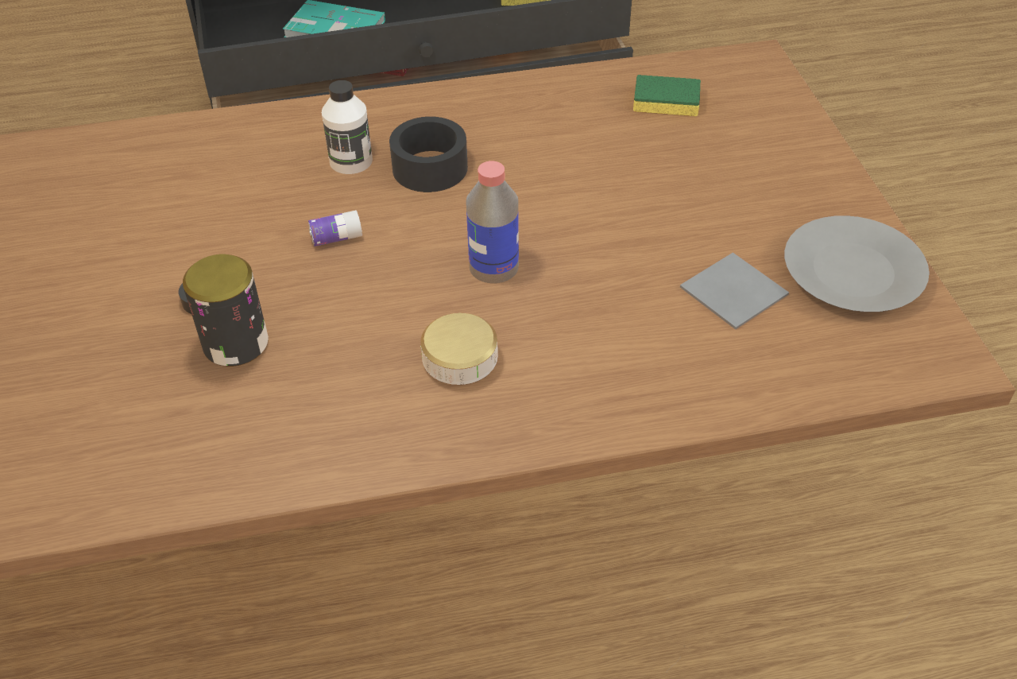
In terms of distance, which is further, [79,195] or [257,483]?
[79,195]

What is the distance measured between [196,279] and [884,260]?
0.81m

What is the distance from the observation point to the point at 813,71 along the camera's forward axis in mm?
2734

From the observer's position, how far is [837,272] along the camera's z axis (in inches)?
52.44

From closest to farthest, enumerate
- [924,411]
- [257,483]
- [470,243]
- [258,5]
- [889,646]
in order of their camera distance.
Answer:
[257,483], [924,411], [470,243], [889,646], [258,5]

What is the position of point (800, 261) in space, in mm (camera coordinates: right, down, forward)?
(353, -94, 1334)

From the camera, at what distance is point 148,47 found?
2839 millimetres

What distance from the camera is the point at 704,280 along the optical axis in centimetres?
132.5

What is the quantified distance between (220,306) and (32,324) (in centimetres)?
27.9

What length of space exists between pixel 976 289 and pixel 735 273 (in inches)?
42.94

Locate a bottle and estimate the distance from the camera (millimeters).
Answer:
(346, 129), 1427 millimeters

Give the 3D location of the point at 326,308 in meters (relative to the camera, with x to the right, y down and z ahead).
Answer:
(-0.215, -0.036, 1.304)

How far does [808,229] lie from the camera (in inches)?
53.92

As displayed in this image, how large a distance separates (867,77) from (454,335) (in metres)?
1.87

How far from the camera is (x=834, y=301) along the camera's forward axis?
50.47 inches

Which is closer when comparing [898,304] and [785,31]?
[898,304]

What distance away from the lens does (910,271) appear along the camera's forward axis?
4.335 ft

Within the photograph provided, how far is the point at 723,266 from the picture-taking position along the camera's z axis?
52.79 inches
